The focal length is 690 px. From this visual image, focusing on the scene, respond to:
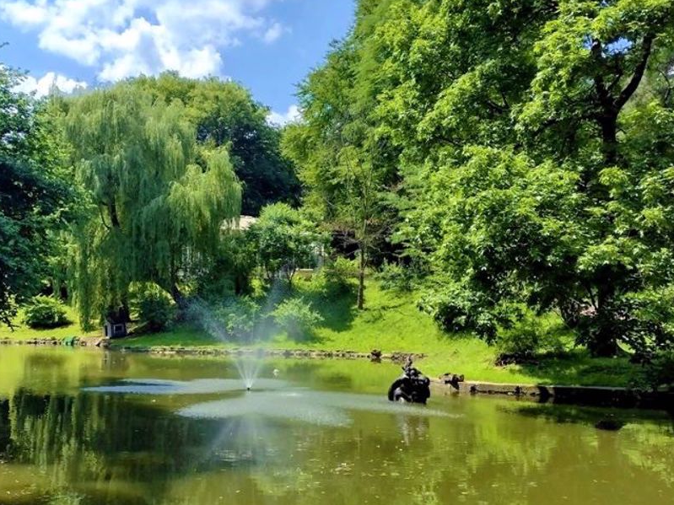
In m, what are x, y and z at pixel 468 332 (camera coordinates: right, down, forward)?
(4.88, 3.02, 26.25)

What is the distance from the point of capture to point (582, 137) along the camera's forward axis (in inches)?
832

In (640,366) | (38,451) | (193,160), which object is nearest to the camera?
(38,451)

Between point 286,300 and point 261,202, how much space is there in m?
23.6

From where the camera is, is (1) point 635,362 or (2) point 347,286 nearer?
(1) point 635,362

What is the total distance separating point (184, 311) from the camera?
37490 mm

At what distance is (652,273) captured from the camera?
16.5m

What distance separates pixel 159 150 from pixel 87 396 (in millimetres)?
19248

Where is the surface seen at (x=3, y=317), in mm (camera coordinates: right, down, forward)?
(-9437, 1837, 18917)

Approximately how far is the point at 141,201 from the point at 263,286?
8.88m

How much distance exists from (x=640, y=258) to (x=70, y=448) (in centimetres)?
1323

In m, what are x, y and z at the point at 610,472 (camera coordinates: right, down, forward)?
(4.66, 3.78, 12.11)

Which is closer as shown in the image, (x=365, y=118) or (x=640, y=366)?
(x=640, y=366)

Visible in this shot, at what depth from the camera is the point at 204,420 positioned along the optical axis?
16082 millimetres

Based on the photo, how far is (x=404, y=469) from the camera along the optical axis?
39.0 feet

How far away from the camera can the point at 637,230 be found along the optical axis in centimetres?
1713

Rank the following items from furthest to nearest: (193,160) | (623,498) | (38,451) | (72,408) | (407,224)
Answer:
(193,160), (407,224), (72,408), (38,451), (623,498)

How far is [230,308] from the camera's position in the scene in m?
36.8

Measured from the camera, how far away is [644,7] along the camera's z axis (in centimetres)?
1679

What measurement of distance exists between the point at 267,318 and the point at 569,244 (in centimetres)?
2276

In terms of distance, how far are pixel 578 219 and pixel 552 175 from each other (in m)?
1.28

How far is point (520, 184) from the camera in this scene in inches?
702

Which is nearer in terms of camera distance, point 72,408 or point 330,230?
point 72,408
